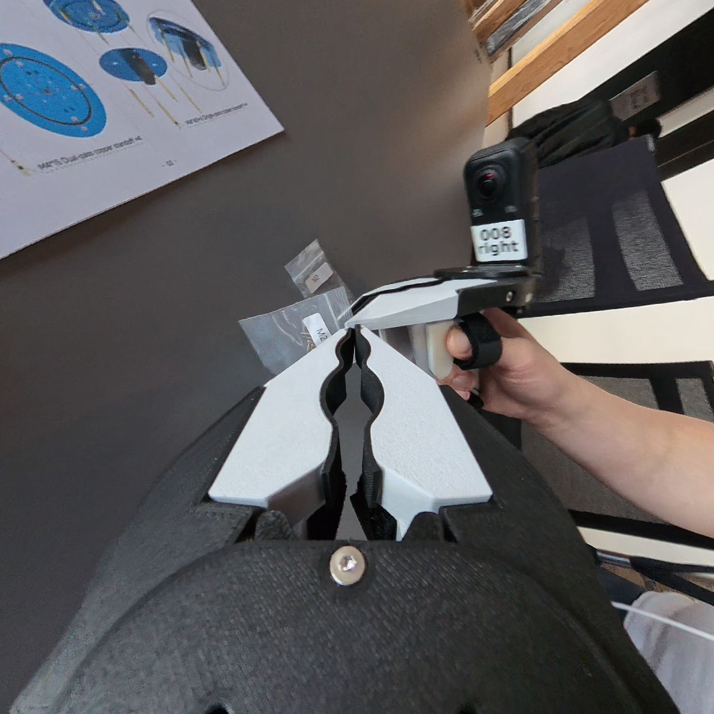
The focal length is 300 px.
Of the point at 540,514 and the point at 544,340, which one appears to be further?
the point at 544,340

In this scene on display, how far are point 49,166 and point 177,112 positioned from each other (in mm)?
81

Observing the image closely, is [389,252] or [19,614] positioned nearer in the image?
[19,614]

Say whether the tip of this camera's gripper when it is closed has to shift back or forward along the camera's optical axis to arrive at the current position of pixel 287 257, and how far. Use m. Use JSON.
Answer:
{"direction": "forward", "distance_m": 0.054}

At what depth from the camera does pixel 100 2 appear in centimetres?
15.7

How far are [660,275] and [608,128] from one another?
2.82m

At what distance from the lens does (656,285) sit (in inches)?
15.41

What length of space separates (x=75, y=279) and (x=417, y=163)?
381mm

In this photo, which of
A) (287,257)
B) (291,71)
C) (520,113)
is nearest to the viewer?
(287,257)

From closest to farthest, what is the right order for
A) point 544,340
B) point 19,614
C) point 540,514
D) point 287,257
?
point 540,514 < point 19,614 < point 287,257 < point 544,340

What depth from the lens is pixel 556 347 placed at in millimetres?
2408

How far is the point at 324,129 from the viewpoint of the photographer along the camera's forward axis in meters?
0.26

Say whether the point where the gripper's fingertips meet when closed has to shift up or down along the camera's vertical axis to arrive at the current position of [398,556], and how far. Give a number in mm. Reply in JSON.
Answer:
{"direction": "down", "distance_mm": 48}

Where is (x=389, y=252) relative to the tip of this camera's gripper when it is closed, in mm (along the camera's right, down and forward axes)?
(32, -88, 141)

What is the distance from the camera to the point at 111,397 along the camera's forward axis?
12.7 centimetres

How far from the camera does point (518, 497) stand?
64 mm

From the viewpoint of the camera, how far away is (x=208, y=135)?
0.606ft

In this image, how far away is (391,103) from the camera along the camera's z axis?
36.0 cm

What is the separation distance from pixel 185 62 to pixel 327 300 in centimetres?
18.0

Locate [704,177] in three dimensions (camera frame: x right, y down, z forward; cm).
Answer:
(260.1, -134.7, 224.5)

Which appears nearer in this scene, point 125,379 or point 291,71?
point 125,379

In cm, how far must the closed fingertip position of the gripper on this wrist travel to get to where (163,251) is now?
10.6

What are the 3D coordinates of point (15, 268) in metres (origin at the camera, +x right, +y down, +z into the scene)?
(-0.132, -0.034, 0.116)

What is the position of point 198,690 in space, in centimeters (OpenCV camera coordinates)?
(-2.0, 4.3, 3.8)

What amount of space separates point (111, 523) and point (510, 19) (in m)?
6.74

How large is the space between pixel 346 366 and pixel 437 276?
142 mm

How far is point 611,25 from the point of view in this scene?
5.981 feet
